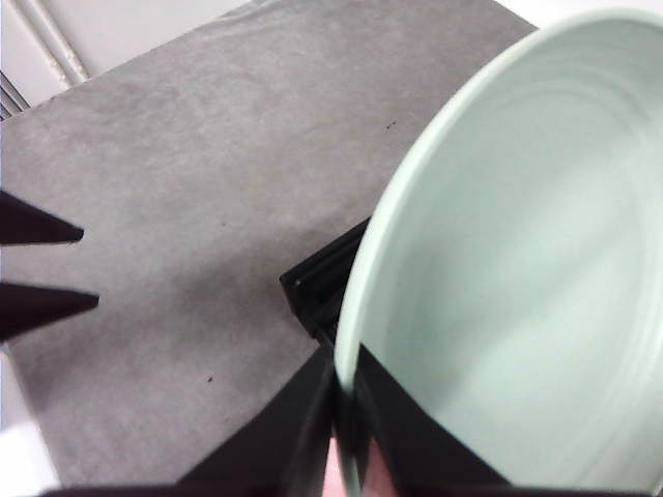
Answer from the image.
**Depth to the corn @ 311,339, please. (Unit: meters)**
I can't tell, because I don't see any corn.

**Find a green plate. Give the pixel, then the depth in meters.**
518,269, 0.180 m

